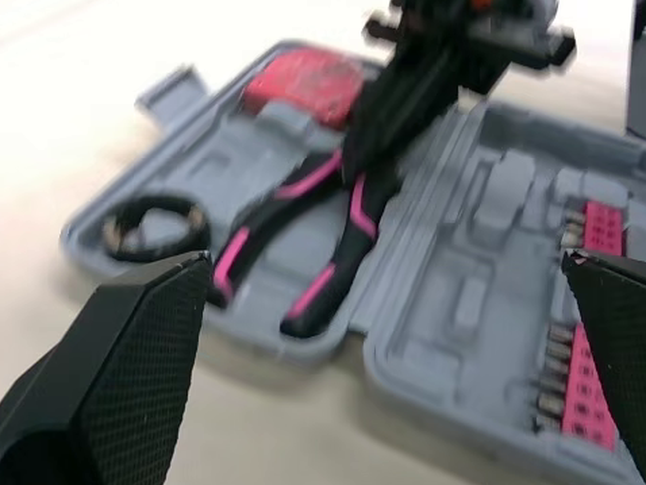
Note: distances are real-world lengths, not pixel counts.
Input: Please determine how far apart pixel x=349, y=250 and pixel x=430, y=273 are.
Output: 0.035 meters
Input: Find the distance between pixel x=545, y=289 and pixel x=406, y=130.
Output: 0.090 meters
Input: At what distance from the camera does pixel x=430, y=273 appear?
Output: 0.218 meters
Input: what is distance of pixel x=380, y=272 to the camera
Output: 0.212 meters
